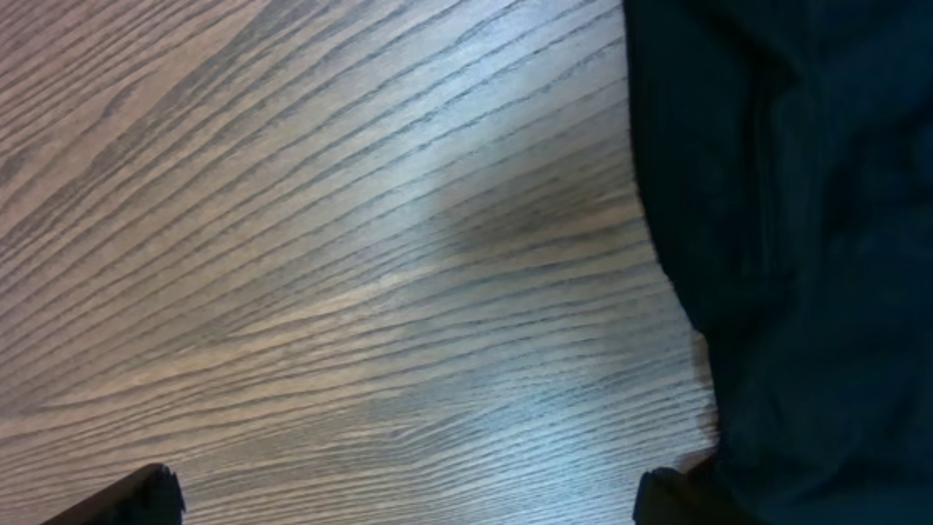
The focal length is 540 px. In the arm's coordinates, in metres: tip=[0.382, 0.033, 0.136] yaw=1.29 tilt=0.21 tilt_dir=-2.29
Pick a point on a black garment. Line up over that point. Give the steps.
Black garment: pixel (787, 89)
Where the gripper would land: (474, 268)
Gap right in the image ≈ 0.090 m
Gap up in the image ≈ 0.070 m
Image right, in the arm's axes = (cos(yaw), sin(yaw)) = (cos(1.29), sin(1.29)) = (0.277, 0.961)
Image up, in the arm's axes = (-sin(yaw), cos(yaw)) = (-0.961, 0.277)
Move = gap right × image right + gap up × image up = 0.090 × (0.277, 0.961) + 0.070 × (-0.961, 0.277) = (-0.042, 0.106) m
Goal = tip + move = (0.382, 0.033) + (-0.042, 0.106) = (0.340, 0.139) m
Distance to move = √((-0.042)² + 0.106²) = 0.114 m
Lined up already (within 0.02 m)? 0.114 ≥ 0.02, so no
